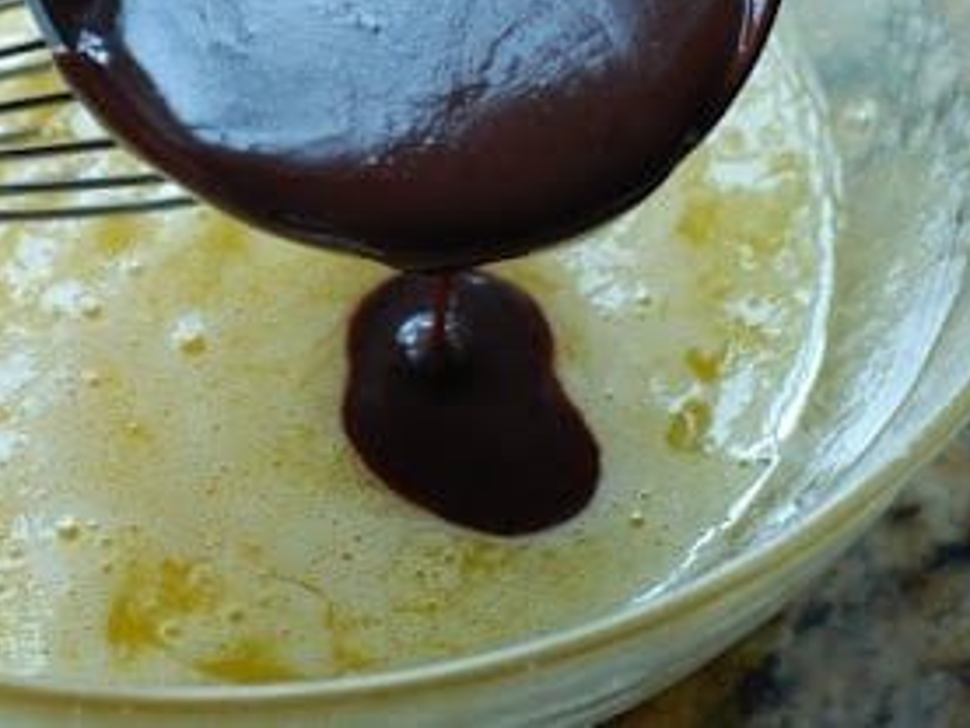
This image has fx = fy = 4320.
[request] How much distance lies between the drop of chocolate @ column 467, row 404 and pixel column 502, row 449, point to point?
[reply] Looks like 0.8cm.
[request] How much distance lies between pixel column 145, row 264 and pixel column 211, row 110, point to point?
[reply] Looks like 6.1cm.
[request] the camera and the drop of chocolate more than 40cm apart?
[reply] Yes.
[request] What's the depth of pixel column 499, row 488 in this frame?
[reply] That's 57.2cm.
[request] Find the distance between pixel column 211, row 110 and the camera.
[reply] Pixel column 211, row 110 sits about 53.9cm away.
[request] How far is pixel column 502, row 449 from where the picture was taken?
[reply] 57.5cm.
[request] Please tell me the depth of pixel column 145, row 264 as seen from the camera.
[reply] Its depth is about 59.4cm.
